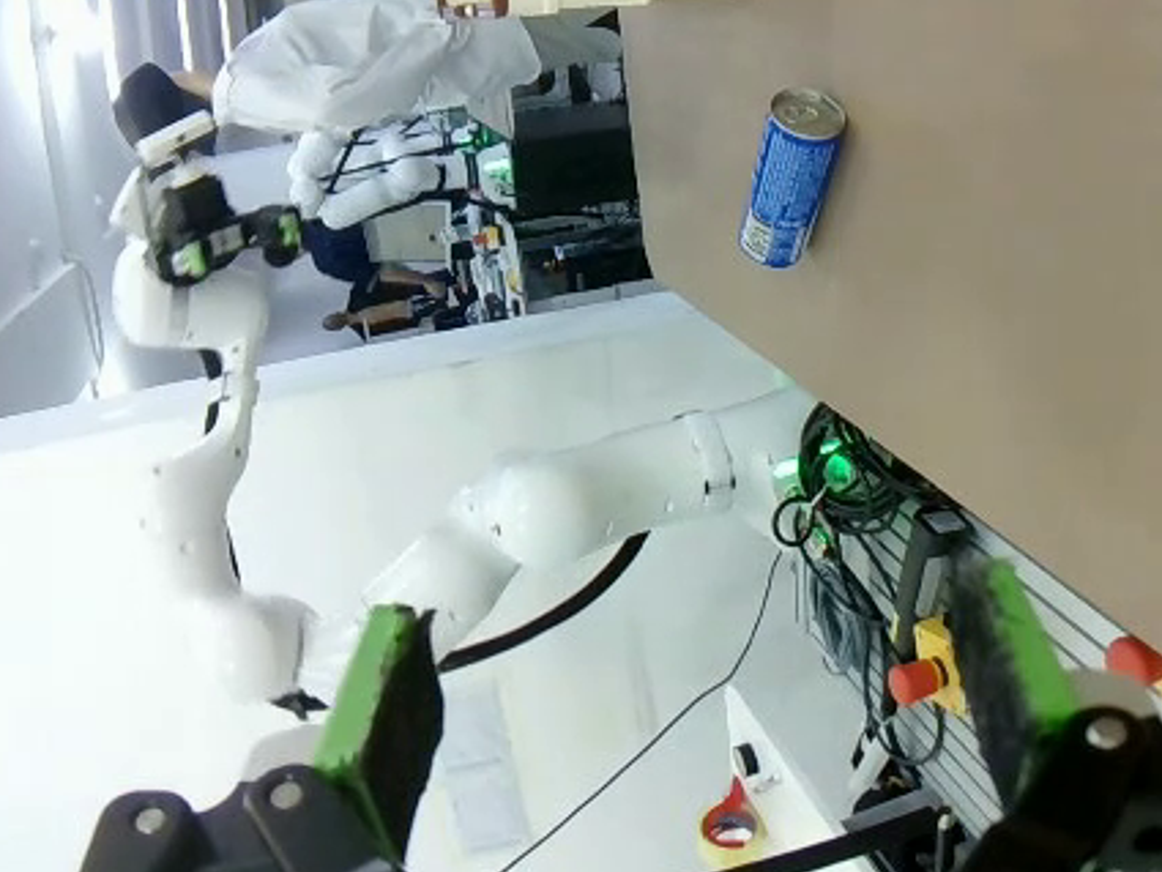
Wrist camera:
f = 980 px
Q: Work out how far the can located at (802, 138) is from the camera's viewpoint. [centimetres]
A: 62.9 cm
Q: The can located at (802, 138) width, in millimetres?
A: 51 mm
